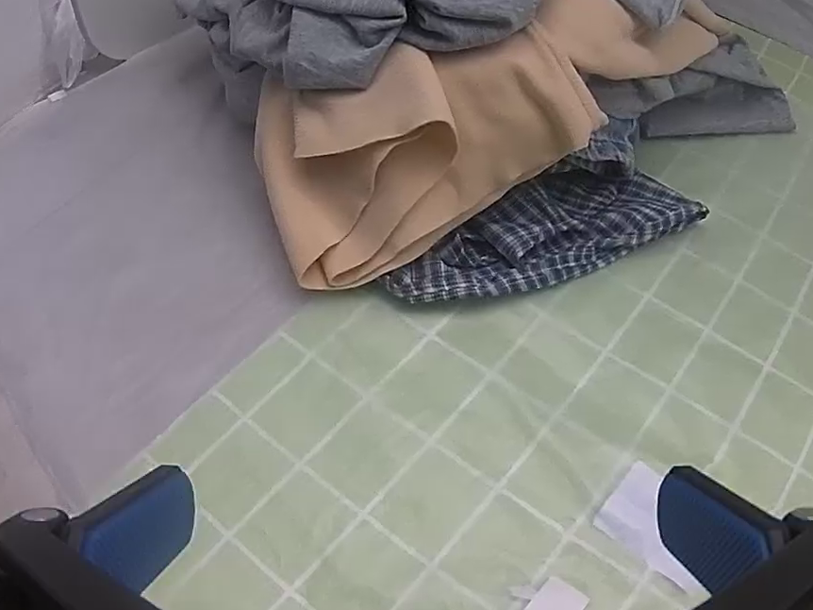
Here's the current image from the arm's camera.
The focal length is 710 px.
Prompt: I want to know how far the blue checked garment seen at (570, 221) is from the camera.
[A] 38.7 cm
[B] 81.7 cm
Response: [A]

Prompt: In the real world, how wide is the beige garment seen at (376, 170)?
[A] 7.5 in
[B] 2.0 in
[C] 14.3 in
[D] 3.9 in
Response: [D]

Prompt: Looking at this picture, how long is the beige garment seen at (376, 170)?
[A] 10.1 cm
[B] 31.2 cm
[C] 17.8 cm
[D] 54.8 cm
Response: [C]

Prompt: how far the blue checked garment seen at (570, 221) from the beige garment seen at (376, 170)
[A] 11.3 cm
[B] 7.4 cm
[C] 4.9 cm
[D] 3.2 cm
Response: [A]

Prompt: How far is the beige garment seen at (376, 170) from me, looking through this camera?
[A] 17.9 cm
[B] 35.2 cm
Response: [B]

